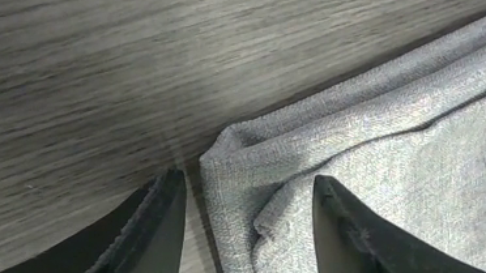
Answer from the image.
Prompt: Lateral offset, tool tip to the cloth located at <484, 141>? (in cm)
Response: 10.1 centimetres right

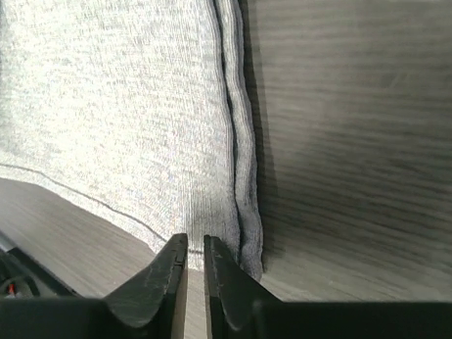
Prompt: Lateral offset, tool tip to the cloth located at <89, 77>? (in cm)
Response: 4.6 centimetres left

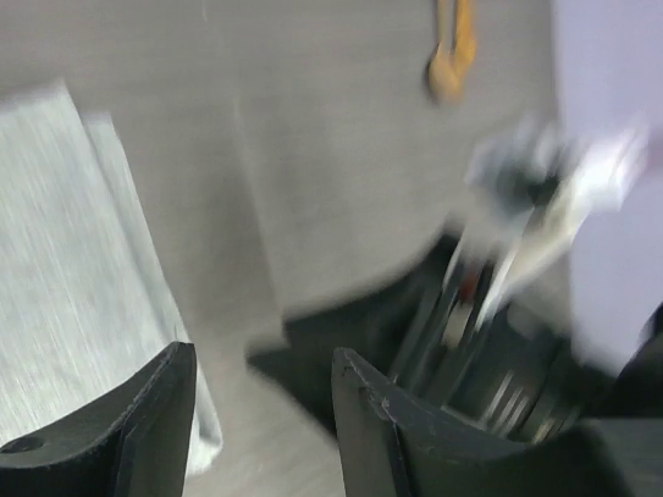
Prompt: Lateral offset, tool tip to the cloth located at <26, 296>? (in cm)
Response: 13.9 centimetres left

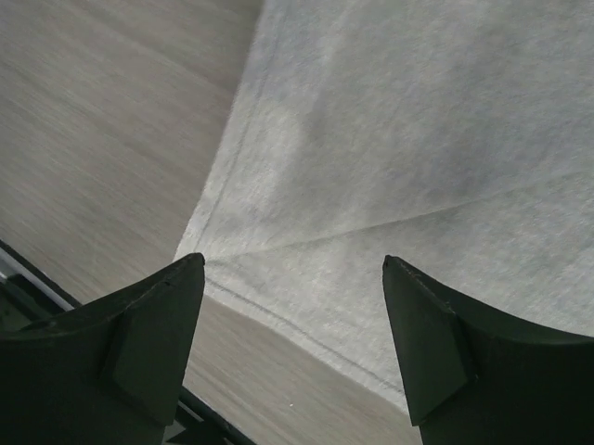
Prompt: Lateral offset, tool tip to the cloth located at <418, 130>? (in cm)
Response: 5.7 centimetres right

